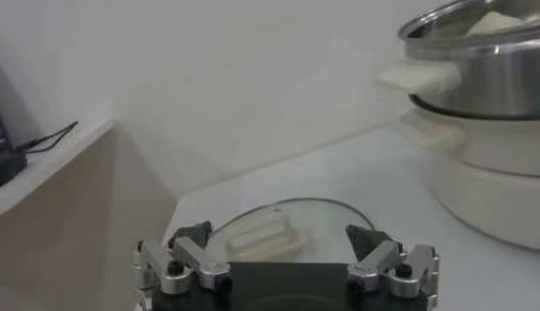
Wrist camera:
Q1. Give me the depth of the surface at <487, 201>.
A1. The camera is 33.8 centimeters from the surface at <487, 201>.

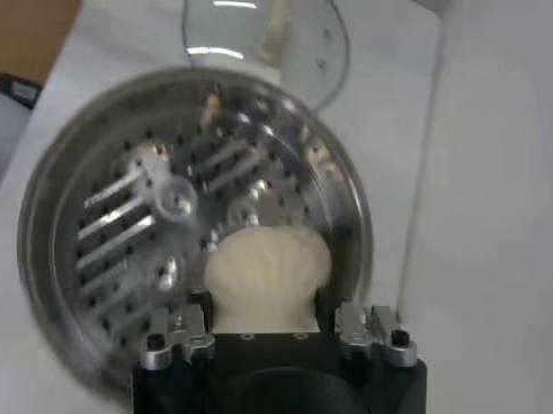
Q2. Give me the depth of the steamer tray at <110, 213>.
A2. The camera is 34.7 centimeters from the steamer tray at <110, 213>.

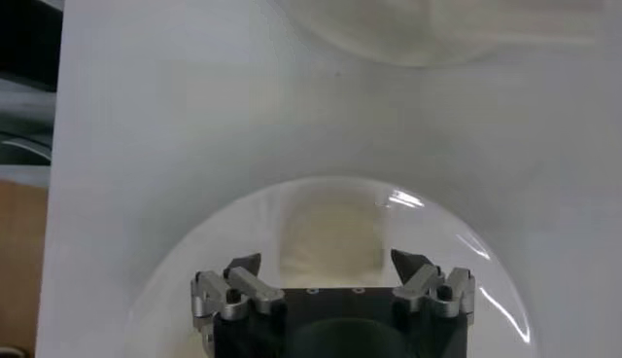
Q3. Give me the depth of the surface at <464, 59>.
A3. The camera is 27.6 centimeters from the surface at <464, 59>.

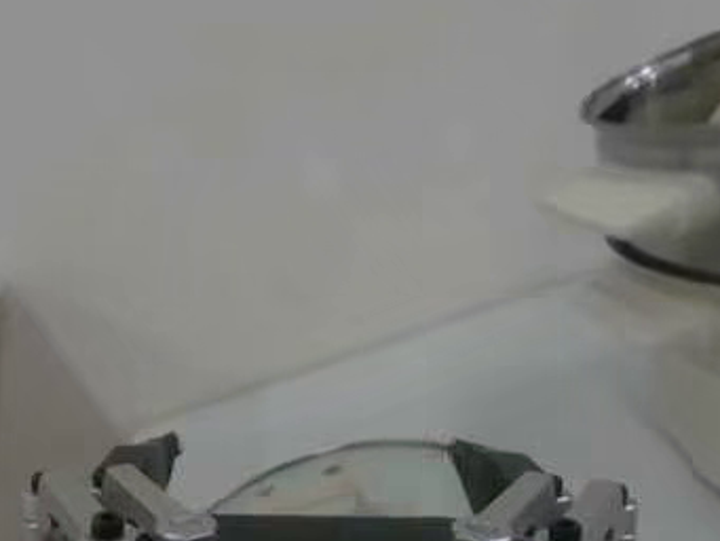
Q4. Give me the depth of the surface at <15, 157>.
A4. The camera is 62.9 centimeters from the surface at <15, 157>.

